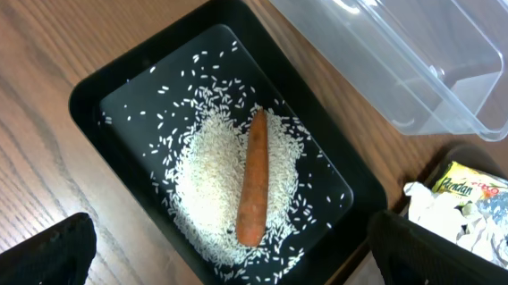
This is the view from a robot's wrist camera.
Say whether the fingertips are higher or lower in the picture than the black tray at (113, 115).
Lower

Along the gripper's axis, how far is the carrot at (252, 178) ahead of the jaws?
15.2 cm

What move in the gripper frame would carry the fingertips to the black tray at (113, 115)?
Left 11.0 cm / down 4.0 cm / forward 17.7 cm

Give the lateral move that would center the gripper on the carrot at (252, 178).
Right 2.1 cm

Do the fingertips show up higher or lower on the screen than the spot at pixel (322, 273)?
Higher

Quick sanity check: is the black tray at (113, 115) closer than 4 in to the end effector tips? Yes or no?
No

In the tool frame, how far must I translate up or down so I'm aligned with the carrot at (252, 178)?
Down 9.3 cm

